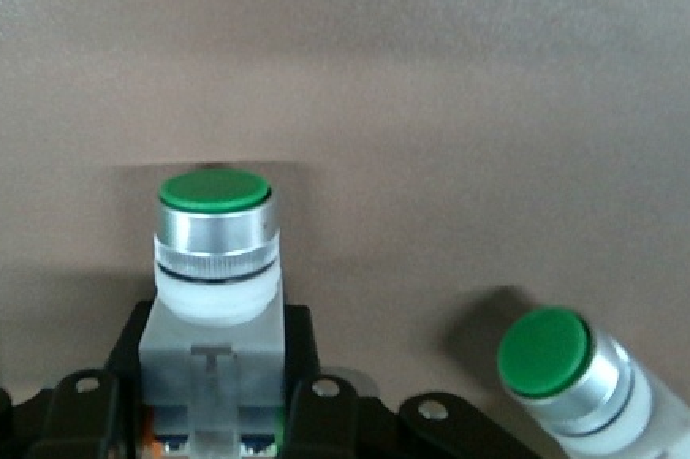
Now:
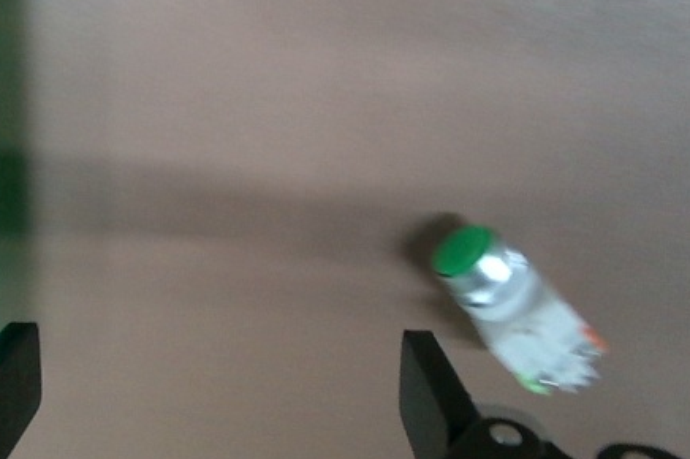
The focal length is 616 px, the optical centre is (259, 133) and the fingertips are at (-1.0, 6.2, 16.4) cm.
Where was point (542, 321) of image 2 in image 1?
[679, 455]
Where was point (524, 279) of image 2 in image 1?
[635, 386]
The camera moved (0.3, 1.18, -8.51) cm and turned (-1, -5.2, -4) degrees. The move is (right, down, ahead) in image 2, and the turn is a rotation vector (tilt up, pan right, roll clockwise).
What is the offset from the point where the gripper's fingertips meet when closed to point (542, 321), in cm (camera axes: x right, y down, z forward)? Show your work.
Match in image 1: (679, 455)
Lens distortion: small
With the camera's turn undone = (679, 455) rotated by (1, 5.2, 4) degrees = (736, 495)
Shift in x = 736 − 542 = 194 px
Pixels from centre = 736 − 259 = 477 px
Depth = (focal length × move right − pixels from centre × move ahead) ÷ shift = (616 × 0.3 − 477 × (-8.51)) ÷ 194 = (184.8 − (-4059.27)) ÷ 194 = 4244.07 ÷ 194 = 21.9 cm
Right of the camera = (x − centre x) × depth ÷ focal length = (542 − 259) × 21.9 ÷ 616 = 10.1 cm
Down from the camera = (y − centre y) × depth ÷ focal length = (321 − 133) × 21.9 ÷ 616 = 6.7 cm
Offset = (right, down, depth) − fingertips = (10.1, 6.7, 21.9) − (-1.0, 6.2, 16.4) = (11.1, 0.5, 5.5) cm
Between the fingers? no
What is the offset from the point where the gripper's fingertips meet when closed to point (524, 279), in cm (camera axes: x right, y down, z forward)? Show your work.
Match in image 1: (635, 386)
Lens distortion: small
With the camera's turn undone = (635, 386) rotated by (1, 5.2, 4) degrees = (693, 417)
Shift in x = 693 − 524 = 169 px
Pixels from centre = 693 − 259 = 434 px
Depth = (focal length × move right − pixels from centre × move ahead) ÷ shift = (616 × 0.3 − 434 × (-8.51)) ÷ 169 = (184.8 − (-3693.34)) ÷ 169 = 3878.14 ÷ 169 = 22.9 cm
Right of the camera = (x − centre x) × depth ÷ focal length = (524 − 259) × 22.9 ÷ 616 = 9.9 cm
Down from the camera = (y − centre y) × depth ÷ focal length = (279 − 133) × 22.9 ÷ 616 = 5.4 cm
Offset = (right, down, depth) − fingertips = (9.9, 5.4, 22.9) − (-1.0, 6.2, 16.4) = (10.9, -0.8, 6.5) cm
Between the fingers? no
